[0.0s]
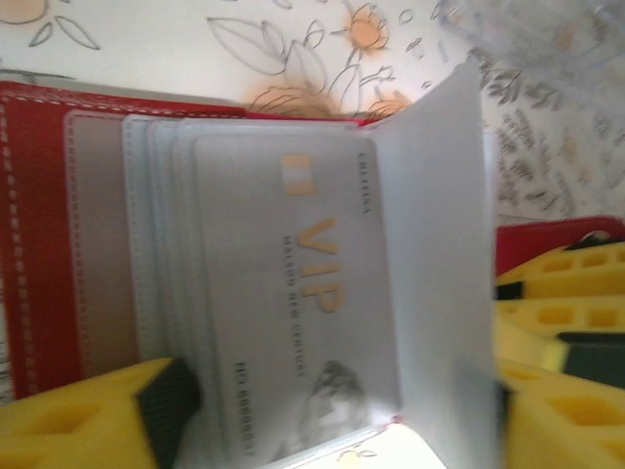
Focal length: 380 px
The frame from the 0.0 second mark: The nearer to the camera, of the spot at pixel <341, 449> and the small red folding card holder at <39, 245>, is the small red folding card holder at <39, 245>.
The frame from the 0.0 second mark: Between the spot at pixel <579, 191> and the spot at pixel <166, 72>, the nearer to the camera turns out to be the spot at pixel <166, 72>.
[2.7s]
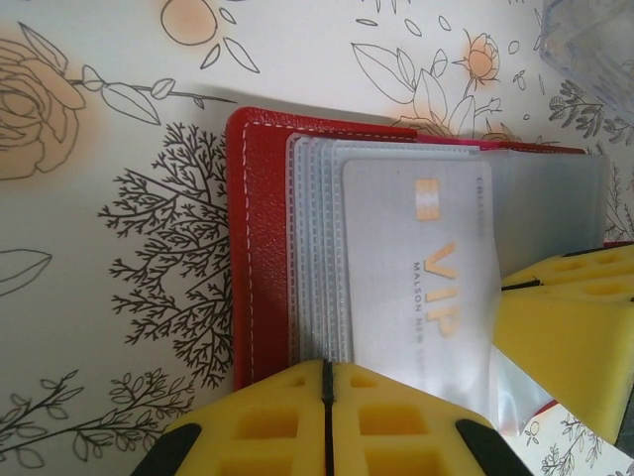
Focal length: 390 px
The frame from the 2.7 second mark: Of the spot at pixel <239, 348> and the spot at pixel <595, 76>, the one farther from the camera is the spot at pixel <595, 76>.
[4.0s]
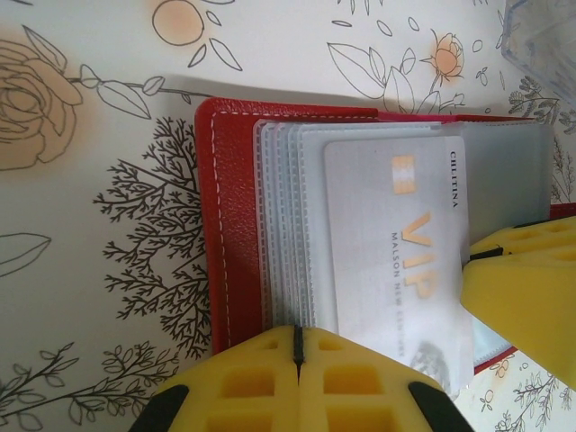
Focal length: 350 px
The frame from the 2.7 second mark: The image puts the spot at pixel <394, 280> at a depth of 10.0 centimetres.
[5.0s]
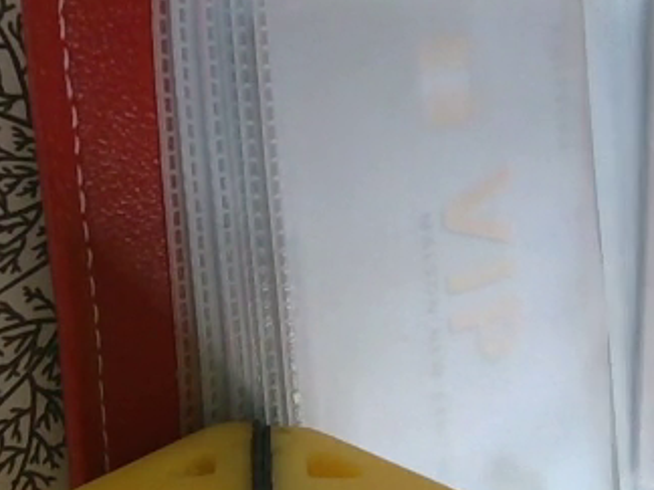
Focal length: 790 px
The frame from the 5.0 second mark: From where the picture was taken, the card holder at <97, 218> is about 8.2 centimetres away.
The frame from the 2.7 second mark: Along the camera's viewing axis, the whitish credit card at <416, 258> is 10.3 centimetres out.
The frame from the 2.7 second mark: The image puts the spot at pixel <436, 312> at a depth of 10.7 centimetres.
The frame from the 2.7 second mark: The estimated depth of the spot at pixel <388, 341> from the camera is 10.0 centimetres.
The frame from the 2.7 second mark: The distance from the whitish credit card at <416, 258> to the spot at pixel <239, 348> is 5.1 centimetres.
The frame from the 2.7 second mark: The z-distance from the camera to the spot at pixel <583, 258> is 12.8 centimetres.
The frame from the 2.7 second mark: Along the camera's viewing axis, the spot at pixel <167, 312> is 8.3 centimetres out.
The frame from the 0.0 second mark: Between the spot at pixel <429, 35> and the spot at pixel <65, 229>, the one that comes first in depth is the spot at pixel <65, 229>.
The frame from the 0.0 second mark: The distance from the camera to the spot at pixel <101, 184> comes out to 9.4 centimetres.
